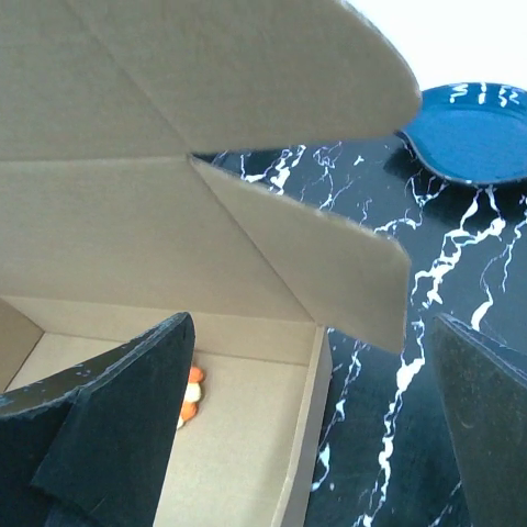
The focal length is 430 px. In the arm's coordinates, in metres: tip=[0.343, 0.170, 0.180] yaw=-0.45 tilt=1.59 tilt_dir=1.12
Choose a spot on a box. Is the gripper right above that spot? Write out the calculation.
Box: pixel (99, 231)
Where the gripper would land: (309, 324)
Gap right in the picture ≈ -0.083 m
Gap up in the picture ≈ 0.041 m
Picture right, in the arm's axes = (cos(yaw), sin(yaw)) = (cos(-0.45), sin(-0.45)) = (0.900, -0.435)
Picture up, in the arm's axes = (-sin(yaw), cos(yaw)) = (0.435, 0.900)
Move = gap right × picture right + gap up × picture up = -0.083 × (0.900, -0.435) + 0.041 × (0.435, 0.900) = (-0.057, 0.073) m
Target = tip + move = (0.343, 0.170) + (-0.057, 0.073) = (0.286, 0.243) m
Distance to move = √((-0.057)² + 0.073²) = 0.093 m
Lined up (within 0.02 m)? 0.093 ≥ 0.02, so no
